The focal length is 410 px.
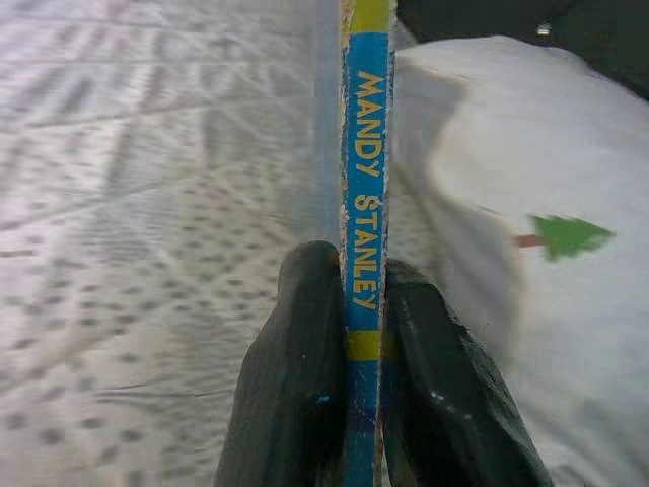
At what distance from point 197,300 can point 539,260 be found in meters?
0.238

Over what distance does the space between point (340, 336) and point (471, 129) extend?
37.3 cm

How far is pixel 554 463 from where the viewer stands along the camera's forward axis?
25.2cm

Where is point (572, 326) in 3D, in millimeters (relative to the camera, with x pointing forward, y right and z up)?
(262, 158, -54)

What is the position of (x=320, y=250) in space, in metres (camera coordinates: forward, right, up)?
(0.086, -0.001, -0.002)

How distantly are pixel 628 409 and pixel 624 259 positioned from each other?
0.095m

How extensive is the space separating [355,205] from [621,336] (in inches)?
10.25

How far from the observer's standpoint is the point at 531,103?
15.31 inches

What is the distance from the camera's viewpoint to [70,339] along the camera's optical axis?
8.61 inches

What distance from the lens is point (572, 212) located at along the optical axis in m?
0.302

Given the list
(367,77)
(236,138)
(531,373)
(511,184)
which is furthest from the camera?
(236,138)

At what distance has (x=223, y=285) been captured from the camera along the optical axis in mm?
282

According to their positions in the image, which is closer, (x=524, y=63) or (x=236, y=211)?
(x=236, y=211)

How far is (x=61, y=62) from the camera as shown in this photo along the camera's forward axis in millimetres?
419

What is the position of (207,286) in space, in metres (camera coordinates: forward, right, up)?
(0.276, -0.080, -0.030)

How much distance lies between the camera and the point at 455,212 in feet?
1.187

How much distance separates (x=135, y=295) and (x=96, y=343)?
0.123 feet

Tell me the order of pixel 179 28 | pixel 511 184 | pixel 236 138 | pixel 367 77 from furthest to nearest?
pixel 179 28
pixel 236 138
pixel 511 184
pixel 367 77

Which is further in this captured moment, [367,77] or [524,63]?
[524,63]

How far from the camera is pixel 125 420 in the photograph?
0.654 ft

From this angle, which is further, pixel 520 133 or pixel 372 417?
pixel 520 133

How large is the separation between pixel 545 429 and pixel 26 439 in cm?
28.2

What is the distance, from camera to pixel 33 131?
1.077 feet
